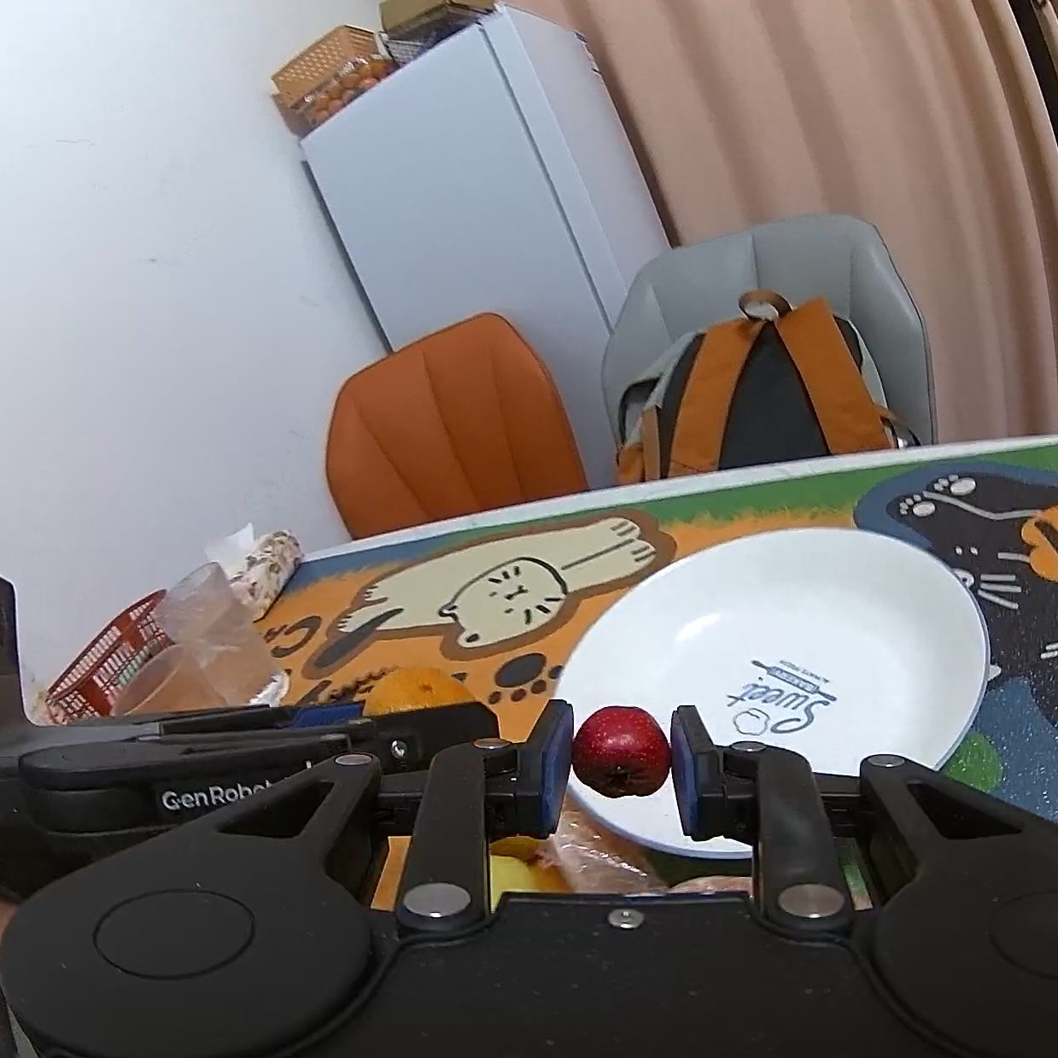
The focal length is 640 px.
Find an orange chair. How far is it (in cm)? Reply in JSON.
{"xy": [454, 436], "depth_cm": 117.0}
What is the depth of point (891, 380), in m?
0.692
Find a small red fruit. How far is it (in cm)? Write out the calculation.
Position in the image: (621, 752)
Opposite edges: (621, 706), (621, 797)
Span in the image = 797 - 706 = 91 px
Physical span ~ 1.8 cm
Depth = focal length * physical span / span in the image = 640 * 1.8 / 91 = 12.7 cm
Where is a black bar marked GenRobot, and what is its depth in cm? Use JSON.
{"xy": [207, 769], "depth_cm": 11.3}
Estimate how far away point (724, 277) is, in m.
0.844
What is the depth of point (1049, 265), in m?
1.103
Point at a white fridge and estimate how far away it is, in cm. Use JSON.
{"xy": [471, 189], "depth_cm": 100.6}
